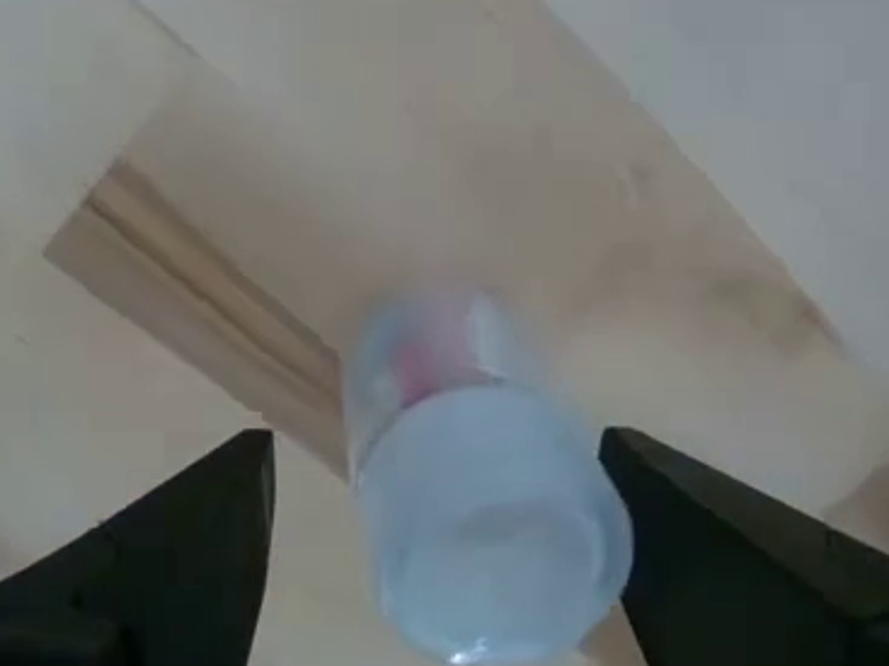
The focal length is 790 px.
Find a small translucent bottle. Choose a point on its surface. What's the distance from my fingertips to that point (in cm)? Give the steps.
Where the fingertips would meet: at (441, 461), depth ≈ 10.9 cm
Small translucent bottle: at (480, 504), depth ≈ 8.0 cm
Forward = object depth − fingertip depth = 8.0 − 10.9 = -2.9 cm
Right of the fingertips ≈ 0.1 cm
Down from the fingertips ≈ -0.1 cm
Distance = √(forward² + right² + down²) = √((-2.9)² + 0.1² + (-0.1)²) = 2.9 cm
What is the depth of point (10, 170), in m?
0.128
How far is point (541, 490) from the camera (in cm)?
8.0
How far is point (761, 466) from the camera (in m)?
0.163
